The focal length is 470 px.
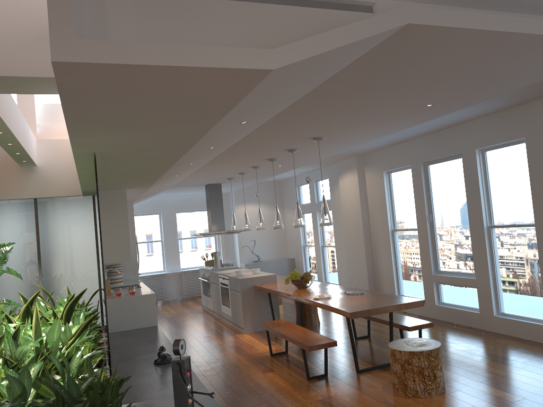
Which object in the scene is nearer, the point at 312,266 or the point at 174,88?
the point at 174,88

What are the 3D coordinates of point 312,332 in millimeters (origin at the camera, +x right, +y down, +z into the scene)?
(445, 1417, 5161)

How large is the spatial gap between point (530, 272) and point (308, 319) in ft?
10.3

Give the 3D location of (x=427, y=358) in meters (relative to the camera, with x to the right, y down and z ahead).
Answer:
(1.35, 1.34, 4.06)

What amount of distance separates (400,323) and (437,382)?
116cm

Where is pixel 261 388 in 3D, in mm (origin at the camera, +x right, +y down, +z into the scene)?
(-102, 1830, 4656)

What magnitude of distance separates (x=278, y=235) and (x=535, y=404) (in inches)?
338

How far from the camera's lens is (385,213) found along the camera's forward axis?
799 centimetres

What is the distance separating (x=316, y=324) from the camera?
726 centimetres

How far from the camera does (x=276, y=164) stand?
7.20m

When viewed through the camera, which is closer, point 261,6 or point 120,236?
point 261,6

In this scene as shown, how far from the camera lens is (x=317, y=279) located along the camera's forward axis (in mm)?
10786

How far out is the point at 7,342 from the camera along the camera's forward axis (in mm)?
3528

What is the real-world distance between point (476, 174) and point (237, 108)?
4.39 metres

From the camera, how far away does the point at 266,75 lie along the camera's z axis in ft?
6.91

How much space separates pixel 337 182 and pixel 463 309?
148 inches

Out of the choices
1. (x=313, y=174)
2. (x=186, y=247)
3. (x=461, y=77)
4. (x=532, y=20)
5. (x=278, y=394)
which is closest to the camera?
(x=532, y=20)

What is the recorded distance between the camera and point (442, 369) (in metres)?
4.15

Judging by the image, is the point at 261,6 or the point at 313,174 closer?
the point at 261,6

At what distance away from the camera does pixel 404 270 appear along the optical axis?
7.72m

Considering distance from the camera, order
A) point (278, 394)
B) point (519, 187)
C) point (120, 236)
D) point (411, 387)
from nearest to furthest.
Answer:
point (411, 387) < point (278, 394) < point (519, 187) < point (120, 236)

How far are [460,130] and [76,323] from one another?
5219 millimetres

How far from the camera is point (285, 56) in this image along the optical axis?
206cm
